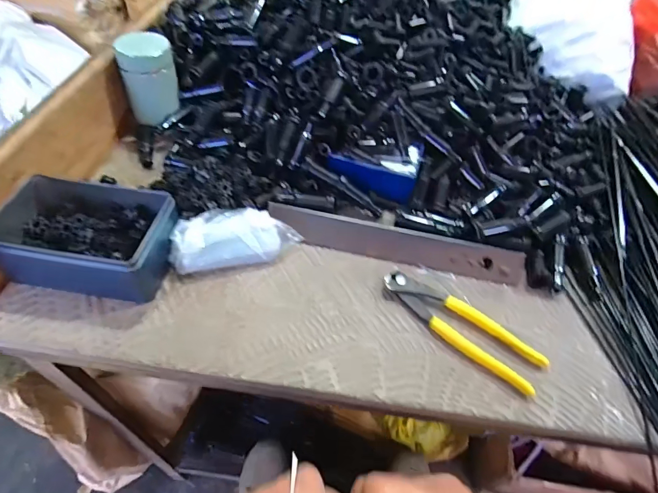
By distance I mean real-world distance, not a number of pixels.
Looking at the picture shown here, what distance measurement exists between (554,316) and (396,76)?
14.01 inches

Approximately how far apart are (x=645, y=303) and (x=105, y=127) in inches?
26.05

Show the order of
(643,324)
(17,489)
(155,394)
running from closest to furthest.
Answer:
(643,324), (155,394), (17,489)

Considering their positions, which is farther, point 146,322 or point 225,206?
point 225,206

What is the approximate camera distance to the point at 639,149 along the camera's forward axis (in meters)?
0.515

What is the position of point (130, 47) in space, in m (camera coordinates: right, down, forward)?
(-0.242, -0.244, 0.495)

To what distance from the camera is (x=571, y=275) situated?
1.507 ft

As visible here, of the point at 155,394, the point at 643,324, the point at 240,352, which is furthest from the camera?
the point at 155,394

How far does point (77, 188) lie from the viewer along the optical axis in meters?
0.441

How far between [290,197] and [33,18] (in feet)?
7.170

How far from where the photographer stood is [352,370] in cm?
36.8

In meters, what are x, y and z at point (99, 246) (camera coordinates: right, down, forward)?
(-0.224, 0.000, 0.395)

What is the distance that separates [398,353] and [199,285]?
0.689 feet

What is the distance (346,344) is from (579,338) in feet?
0.795

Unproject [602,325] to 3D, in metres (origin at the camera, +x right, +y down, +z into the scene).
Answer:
(0.283, 0.082, 0.420)

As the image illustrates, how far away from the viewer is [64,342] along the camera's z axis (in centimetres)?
36.6

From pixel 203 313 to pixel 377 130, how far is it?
299 mm

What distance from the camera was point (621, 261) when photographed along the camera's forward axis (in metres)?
0.445

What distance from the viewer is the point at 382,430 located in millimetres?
1043

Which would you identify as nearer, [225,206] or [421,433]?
[225,206]

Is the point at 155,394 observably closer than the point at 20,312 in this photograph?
No

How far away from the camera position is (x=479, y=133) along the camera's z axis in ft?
1.690

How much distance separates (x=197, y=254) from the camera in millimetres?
409
